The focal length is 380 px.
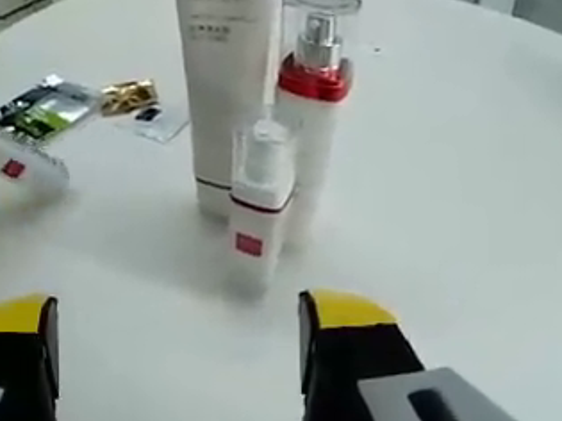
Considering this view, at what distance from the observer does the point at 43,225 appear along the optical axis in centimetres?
25.4

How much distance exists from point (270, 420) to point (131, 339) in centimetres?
9.6

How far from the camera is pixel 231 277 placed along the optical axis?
247 mm

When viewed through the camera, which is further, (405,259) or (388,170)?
(388,170)

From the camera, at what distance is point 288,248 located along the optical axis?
27.4 centimetres

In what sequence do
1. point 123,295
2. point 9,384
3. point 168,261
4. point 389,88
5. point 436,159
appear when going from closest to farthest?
point 9,384, point 123,295, point 168,261, point 436,159, point 389,88

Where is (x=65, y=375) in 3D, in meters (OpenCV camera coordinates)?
(-0.117, 0.105, 0.183)

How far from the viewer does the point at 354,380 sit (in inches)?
3.09

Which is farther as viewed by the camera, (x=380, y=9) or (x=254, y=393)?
(x=380, y=9)

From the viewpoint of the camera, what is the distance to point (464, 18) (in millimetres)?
767

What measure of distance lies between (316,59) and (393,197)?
0.17m

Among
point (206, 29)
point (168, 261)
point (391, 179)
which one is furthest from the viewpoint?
point (391, 179)

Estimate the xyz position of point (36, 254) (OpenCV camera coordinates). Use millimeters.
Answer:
(-175, 40, 236)

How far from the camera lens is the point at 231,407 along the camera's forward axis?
0.19 m

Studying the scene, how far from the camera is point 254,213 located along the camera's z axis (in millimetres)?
187

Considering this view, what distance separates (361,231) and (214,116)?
0.477 ft

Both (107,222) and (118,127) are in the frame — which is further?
(118,127)

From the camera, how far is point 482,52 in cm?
60.9

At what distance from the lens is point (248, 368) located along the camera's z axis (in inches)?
8.26

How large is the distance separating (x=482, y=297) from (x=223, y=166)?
0.22 meters

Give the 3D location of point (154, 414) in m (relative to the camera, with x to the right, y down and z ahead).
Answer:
(-0.060, 0.117, 0.180)

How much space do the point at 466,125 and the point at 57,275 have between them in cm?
44.9

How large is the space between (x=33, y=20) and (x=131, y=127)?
52.2 centimetres
